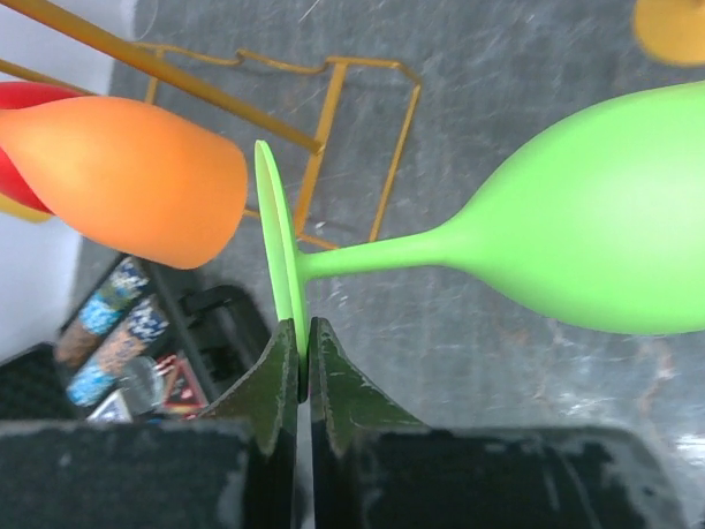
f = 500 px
am i right that point (x=277, y=399) is further from camera than point (x=422, y=187) -> no
I wonder if point (x=224, y=77) is further away from the camera than point (x=691, y=376). -> yes
Checking: how far is point (x=277, y=399) from point (x=218, y=368) in millimetres? -> 394mm
How far off is point (x=224, y=77) from point (x=471, y=151) in millimetres? -> 289mm
Which of the two, point (x=563, y=156) or point (x=218, y=368), is further from the camera? -> point (x=218, y=368)
Calculate the distance from point (x=563, y=156) to point (x=422, y=187). Give it in millimetres. -> 282mm
I'd like the distance from the camera to point (x=471, y=151). Give it in millimetres. -> 401mm
